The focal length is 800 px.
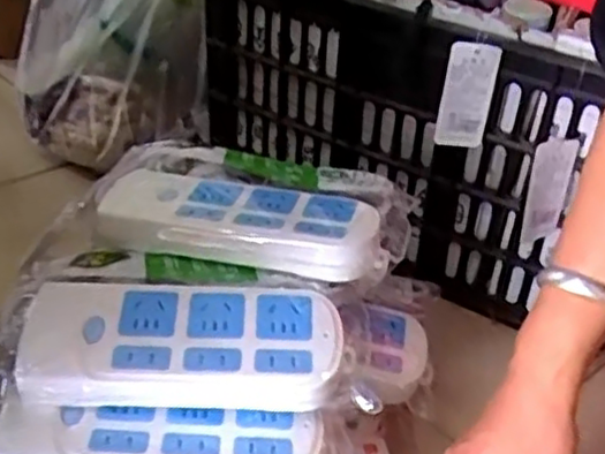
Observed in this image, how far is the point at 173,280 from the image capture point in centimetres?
51.3

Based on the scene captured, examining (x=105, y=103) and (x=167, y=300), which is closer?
(x=167, y=300)

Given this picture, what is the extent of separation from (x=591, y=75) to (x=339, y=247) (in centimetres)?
24.3

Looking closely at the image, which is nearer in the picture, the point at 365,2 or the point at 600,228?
the point at 600,228

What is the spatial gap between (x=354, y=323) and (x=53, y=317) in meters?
0.234

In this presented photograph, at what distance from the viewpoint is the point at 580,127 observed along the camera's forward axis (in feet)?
2.071

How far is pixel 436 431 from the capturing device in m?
0.649

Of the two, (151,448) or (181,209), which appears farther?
(181,209)

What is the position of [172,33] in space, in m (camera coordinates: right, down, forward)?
(-0.143, -0.212, 0.874)

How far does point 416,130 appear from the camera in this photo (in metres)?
0.706

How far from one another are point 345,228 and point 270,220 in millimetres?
51

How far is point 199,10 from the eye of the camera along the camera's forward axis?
88.1cm

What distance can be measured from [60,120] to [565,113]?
557 mm

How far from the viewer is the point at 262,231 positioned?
526 millimetres

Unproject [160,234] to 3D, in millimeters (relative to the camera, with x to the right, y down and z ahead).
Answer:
(-96, 5, 539)

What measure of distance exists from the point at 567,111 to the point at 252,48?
0.301 metres

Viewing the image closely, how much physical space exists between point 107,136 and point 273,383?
0.491 m

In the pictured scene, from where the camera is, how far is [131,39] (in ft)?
2.889

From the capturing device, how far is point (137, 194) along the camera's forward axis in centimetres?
55.2

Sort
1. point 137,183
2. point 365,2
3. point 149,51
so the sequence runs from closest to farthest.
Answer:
1. point 137,183
2. point 365,2
3. point 149,51

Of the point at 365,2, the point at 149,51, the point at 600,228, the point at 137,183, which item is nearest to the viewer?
the point at 600,228

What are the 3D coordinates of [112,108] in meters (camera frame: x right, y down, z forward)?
(-0.211, -0.131, 0.880)

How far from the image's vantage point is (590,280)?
451 mm
